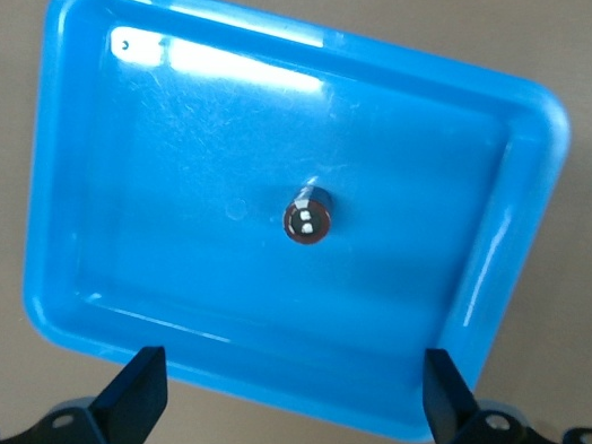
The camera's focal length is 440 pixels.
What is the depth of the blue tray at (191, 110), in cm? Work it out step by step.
Real size ~ 33.1 cm
Edges: (35, 145), (517, 274)
Apparent size = sqrt((517 - 35)**2 + (274 - 145)**2) = 499 px
Depth = focal length * real size / apparent size = 440 * 33.1 / 499 = 29.2 cm
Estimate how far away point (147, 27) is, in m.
0.290
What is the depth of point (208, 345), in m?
0.338
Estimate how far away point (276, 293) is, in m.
0.332
